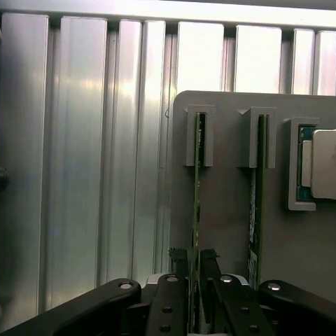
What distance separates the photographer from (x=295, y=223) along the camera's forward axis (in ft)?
0.580

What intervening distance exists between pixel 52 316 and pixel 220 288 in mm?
55

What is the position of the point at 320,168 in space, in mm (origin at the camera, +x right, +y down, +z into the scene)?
(93, 0, 164)

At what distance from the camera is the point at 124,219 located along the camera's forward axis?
19.0 centimetres

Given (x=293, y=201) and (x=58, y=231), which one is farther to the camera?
(x=58, y=231)

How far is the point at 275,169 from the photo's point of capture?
0.176 meters

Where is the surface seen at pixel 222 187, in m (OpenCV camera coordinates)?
(0.036, 0.013, 0.179)

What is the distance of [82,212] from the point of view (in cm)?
19.1

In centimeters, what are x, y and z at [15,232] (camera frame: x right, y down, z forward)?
(-10.4, 4.4, 19.1)

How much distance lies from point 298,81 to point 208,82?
0.205ft

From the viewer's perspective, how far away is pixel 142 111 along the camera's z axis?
7.45 inches

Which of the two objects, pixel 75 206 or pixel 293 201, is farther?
pixel 75 206

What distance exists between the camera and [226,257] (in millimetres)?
178

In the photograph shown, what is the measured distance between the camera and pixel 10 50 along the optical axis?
0.191 meters

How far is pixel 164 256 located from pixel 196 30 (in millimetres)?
156

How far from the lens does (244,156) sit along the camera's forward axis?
0.167 m

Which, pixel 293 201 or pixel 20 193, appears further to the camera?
pixel 20 193

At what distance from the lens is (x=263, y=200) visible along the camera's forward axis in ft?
0.508

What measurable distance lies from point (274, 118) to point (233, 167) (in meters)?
0.040

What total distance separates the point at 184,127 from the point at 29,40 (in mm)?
120

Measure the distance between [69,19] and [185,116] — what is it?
103mm
